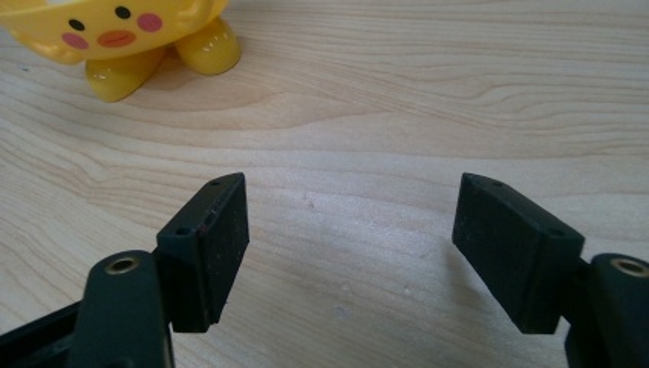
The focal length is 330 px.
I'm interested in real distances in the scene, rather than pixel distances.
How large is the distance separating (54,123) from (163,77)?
0.07m

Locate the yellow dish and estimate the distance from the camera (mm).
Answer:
[115, 39], 147 mm

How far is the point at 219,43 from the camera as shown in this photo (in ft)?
0.56

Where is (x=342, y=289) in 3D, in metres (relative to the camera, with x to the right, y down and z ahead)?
(0.006, 0.035, 0.111)

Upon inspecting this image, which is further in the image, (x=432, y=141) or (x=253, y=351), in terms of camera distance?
(x=432, y=141)

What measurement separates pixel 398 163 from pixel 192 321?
0.09 metres

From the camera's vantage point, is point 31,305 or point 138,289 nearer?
point 138,289

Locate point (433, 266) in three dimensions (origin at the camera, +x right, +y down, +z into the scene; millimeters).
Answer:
(36, 27, 110)

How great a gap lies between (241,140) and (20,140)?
135 mm

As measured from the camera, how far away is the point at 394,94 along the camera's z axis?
15.3cm

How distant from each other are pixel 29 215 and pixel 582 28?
0.27m

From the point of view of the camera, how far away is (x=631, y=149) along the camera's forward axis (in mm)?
119

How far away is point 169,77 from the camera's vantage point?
0.19 meters

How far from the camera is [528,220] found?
2.75 inches

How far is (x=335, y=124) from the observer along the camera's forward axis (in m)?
0.15

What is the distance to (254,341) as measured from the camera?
10.8cm

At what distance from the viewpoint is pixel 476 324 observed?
0.325ft

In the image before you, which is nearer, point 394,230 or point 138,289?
point 138,289
